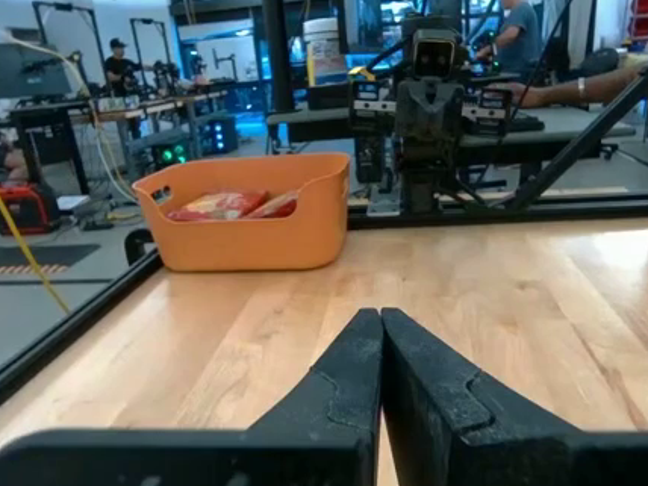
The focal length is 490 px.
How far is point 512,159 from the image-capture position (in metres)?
1.08

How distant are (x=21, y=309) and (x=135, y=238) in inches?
92.42

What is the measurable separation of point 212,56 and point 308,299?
4705 mm

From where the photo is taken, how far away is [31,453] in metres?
0.04

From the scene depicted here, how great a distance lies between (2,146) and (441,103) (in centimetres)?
415.3

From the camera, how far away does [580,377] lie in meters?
0.37

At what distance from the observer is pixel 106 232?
12.253 ft

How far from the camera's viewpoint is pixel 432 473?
2.77 inches

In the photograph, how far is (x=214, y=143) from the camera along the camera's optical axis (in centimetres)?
452.4

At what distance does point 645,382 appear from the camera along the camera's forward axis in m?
0.36

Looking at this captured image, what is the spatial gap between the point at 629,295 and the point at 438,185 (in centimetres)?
32.7

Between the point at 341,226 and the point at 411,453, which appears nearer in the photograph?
the point at 411,453

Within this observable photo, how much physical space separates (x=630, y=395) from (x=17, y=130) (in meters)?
4.28

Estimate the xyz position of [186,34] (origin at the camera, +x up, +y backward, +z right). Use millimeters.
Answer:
(1995, -4749, -1305)

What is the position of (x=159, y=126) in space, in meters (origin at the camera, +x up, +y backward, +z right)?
(1.023, -4.370, -1.440)

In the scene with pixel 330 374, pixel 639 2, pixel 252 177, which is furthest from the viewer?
pixel 639 2

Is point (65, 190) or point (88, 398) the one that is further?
point (65, 190)

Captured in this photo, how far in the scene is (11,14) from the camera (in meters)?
4.25

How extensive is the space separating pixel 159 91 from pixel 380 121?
14.057 ft

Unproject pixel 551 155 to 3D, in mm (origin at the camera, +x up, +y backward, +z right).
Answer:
(186, -1027, 484)

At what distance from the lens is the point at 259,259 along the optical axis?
63.3 cm

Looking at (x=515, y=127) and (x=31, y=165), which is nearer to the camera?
(x=515, y=127)

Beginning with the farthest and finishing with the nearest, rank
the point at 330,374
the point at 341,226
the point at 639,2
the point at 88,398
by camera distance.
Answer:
the point at 639,2
the point at 341,226
the point at 88,398
the point at 330,374
